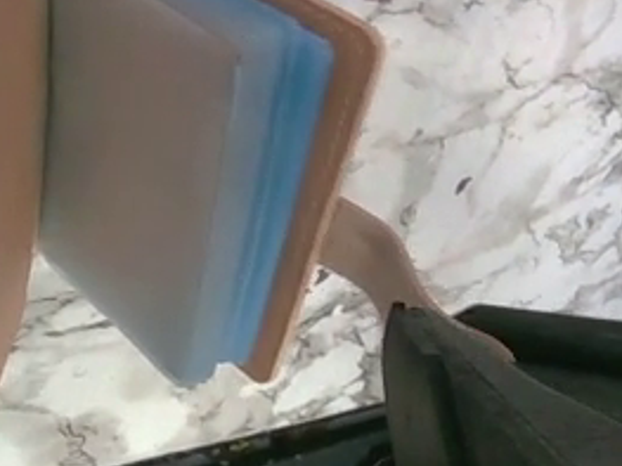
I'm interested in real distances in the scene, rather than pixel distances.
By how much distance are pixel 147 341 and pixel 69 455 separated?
127 mm

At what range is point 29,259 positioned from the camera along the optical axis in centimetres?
23.3

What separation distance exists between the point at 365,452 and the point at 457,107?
0.248 meters

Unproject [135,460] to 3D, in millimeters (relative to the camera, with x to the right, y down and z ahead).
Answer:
(-71, 92, 374)

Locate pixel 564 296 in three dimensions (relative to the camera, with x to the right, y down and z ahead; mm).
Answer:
(161, 41, 614)

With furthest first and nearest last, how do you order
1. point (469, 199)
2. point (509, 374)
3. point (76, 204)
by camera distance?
point (469, 199) → point (76, 204) → point (509, 374)

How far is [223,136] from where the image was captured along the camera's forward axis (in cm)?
17.9

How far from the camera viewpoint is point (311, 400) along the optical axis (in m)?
0.450

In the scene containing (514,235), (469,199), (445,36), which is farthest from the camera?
(514,235)

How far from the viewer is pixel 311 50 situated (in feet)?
0.572

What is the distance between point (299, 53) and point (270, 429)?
0.299 metres

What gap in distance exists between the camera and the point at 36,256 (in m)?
0.259

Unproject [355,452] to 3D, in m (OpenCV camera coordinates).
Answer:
(0.024, 0.124, 0.531)

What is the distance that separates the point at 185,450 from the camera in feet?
1.304

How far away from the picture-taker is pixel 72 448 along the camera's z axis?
33.5 centimetres

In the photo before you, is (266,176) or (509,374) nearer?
(509,374)

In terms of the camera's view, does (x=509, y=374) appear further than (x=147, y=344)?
No

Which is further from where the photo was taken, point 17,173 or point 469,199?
point 469,199

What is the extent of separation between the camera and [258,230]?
0.201 m

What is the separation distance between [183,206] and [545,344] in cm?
7.8

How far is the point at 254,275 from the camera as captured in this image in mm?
210

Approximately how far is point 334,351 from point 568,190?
162 mm
